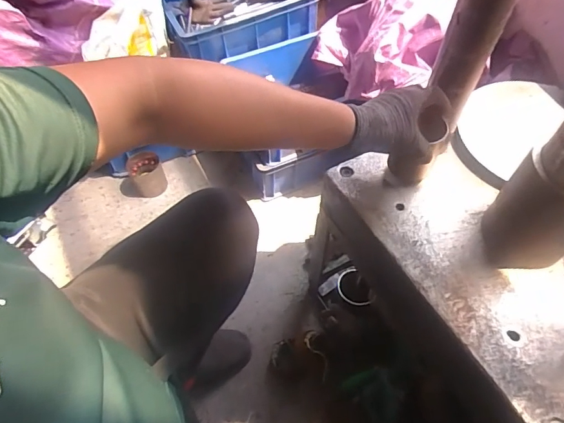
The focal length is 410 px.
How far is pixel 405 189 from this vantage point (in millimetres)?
637

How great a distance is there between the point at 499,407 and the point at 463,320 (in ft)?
1.081

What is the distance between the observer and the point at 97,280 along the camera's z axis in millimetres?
542

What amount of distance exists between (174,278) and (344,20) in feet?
2.724

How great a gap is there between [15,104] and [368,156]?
507 mm

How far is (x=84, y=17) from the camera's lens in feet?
2.934

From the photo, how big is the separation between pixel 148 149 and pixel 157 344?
76.5cm

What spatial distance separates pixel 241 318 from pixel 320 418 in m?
0.284

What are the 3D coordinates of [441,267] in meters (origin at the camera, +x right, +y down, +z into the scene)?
(0.216, 0.077, 0.558)

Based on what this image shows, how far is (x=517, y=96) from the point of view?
2.402 ft

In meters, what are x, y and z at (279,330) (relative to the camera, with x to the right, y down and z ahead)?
(-0.005, 0.275, 0.949)

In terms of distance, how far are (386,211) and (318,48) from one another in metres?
0.599

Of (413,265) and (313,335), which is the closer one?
(413,265)

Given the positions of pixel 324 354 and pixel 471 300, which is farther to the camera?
pixel 324 354

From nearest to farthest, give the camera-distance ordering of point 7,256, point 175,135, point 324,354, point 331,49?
point 7,256
point 175,135
point 324,354
point 331,49

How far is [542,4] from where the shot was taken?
966 millimetres

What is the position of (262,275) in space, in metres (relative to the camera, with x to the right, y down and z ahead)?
(-0.050, 0.162, 1.037)

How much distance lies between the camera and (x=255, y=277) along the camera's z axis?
103.1 cm

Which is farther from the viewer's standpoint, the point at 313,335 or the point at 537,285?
the point at 313,335

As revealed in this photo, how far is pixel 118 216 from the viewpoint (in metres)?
1.139

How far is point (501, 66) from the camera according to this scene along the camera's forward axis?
42.15 inches

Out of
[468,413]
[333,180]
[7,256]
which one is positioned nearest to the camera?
[7,256]

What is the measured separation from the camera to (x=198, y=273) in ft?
1.782
